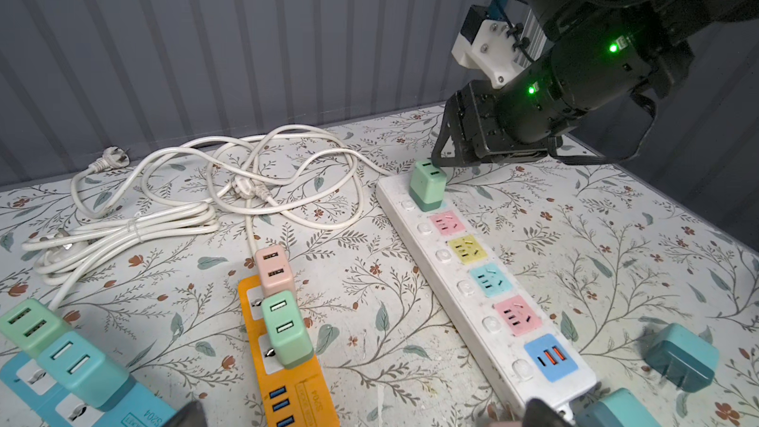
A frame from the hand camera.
Q1. If you cut the photo vertically between the orange strip seen at (297, 420) and the blue strip seen at (115, 424), would the blue strip seen at (115, 424) be on the right-hand piece?
A1. no

Q2. Sliding the blue strip seen at (115, 424) toward the orange strip seen at (297, 420)? Push it left or right, as the camera sees it?
A2. right

